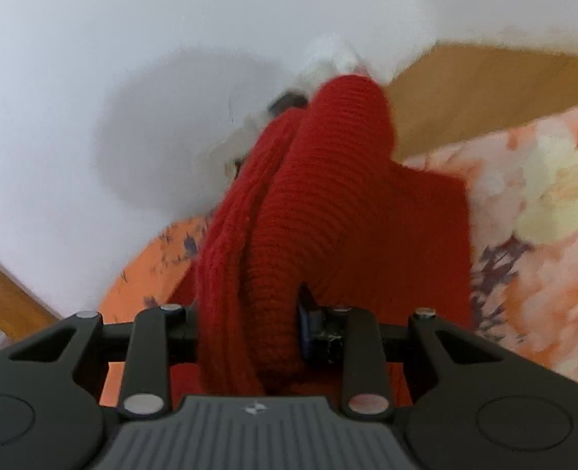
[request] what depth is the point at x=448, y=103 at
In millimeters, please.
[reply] Approximately 415 millimeters.
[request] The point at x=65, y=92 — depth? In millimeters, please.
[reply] Approximately 394 millimeters.
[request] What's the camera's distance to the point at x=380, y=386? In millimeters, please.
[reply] Approximately 66 millimeters.
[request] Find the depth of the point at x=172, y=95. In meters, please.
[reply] Approximately 0.447 meters.
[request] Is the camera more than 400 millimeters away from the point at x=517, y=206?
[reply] No.
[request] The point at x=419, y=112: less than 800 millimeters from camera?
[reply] Yes.
